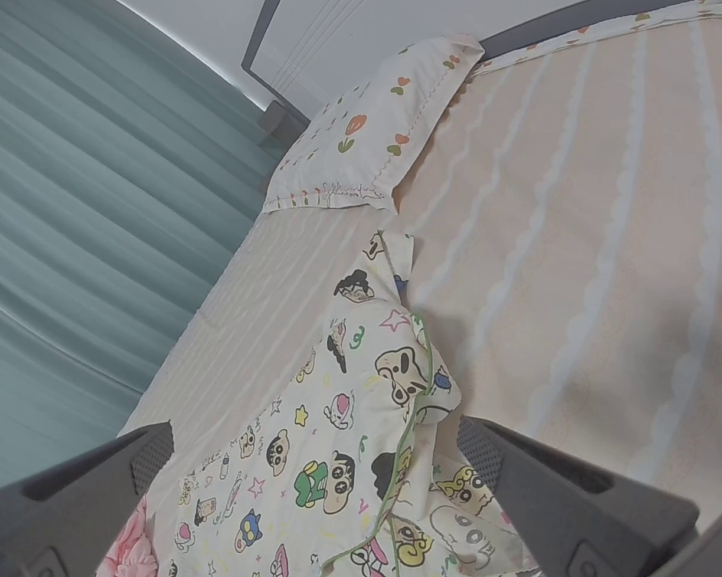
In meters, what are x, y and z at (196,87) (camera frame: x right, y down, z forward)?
(-0.787, -1.014, 1.193)

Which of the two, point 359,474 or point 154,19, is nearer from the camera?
point 359,474

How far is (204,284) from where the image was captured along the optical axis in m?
1.441

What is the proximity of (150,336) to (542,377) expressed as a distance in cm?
168.7

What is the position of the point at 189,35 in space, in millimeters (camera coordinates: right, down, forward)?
(-715, -1131, 953)

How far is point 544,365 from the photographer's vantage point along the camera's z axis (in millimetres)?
201

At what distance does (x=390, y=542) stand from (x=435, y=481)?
0.181 feet

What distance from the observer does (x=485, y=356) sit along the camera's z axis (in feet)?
0.779

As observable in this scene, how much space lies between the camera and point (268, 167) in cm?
150.0

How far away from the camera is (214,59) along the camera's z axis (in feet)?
3.540

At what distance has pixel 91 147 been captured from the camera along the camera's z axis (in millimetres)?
991

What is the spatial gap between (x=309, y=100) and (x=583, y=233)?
109.4cm

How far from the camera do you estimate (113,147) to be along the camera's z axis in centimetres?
105.1

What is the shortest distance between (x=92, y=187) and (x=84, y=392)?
1108mm

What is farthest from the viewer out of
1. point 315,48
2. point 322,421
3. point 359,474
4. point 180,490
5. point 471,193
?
point 315,48

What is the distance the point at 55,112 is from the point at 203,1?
0.917 metres

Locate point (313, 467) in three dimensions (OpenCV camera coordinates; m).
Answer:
(-0.042, 0.181, 0.281)

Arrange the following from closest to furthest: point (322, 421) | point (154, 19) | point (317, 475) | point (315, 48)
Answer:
1. point (317, 475)
2. point (322, 421)
3. point (315, 48)
4. point (154, 19)

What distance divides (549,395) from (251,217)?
5.087 feet

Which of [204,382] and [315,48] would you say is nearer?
[204,382]

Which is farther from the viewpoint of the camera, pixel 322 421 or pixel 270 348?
pixel 270 348

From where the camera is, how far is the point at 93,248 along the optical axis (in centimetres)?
111.0

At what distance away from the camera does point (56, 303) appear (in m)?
1.054
